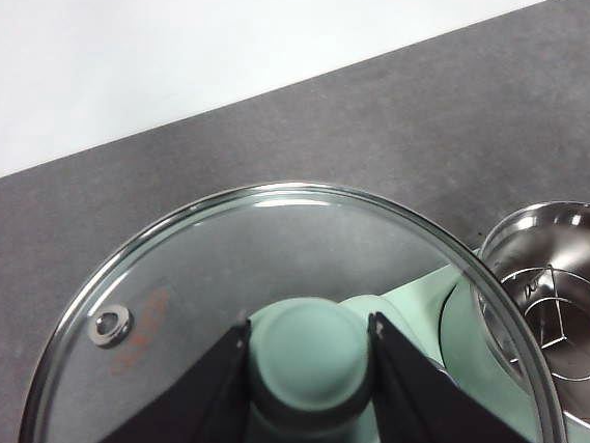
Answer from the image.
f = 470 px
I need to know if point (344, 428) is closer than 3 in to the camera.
No
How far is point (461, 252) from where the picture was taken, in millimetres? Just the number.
170
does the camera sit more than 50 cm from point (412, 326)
No
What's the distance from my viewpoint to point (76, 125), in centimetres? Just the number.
51.0
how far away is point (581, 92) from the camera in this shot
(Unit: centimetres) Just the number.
59.3
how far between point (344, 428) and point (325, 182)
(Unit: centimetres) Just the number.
41.9
